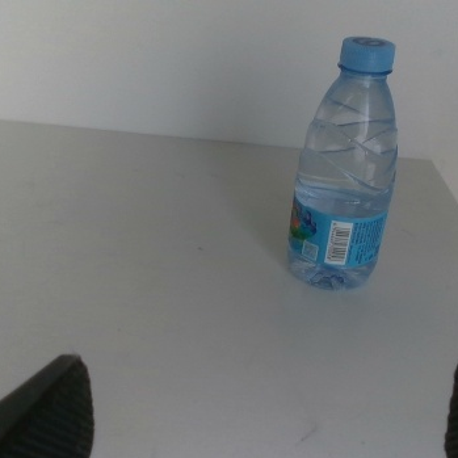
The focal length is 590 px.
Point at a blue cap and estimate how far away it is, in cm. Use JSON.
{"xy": [366, 58], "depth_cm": 34.8}
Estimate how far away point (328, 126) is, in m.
0.374
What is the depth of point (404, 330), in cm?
39.3
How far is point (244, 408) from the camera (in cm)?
32.2
